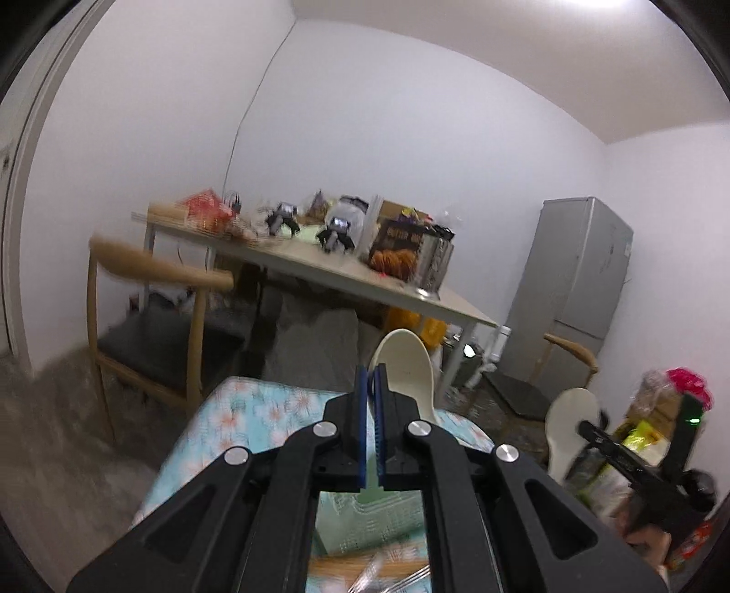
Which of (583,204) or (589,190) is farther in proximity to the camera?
(589,190)

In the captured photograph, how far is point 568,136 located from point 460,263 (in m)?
1.760

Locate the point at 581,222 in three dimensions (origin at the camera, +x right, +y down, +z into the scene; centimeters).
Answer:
(144.3, -56.5, 140.1)

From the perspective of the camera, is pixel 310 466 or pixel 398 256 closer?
pixel 310 466

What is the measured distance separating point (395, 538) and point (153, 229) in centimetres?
103.4

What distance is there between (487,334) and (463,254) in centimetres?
66.5

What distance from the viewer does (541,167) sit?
6.024 ft

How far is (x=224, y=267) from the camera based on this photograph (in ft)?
4.739

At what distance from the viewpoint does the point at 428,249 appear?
0.761 m

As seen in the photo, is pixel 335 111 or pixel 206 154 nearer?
pixel 206 154

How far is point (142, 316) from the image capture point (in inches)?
27.60

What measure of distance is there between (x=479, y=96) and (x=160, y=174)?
242.7cm

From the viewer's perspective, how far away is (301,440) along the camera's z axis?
0.072 meters

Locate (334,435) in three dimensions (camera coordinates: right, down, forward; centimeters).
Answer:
(-0.9, 3.7, 7.6)

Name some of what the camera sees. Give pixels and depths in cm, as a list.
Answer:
- cream ladle (406, 370): 15.5 cm
- paddle (570, 424): 23.9 cm

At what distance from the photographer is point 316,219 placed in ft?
5.246

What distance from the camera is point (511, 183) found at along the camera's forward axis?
1.882 meters

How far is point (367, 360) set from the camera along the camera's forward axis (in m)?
1.414
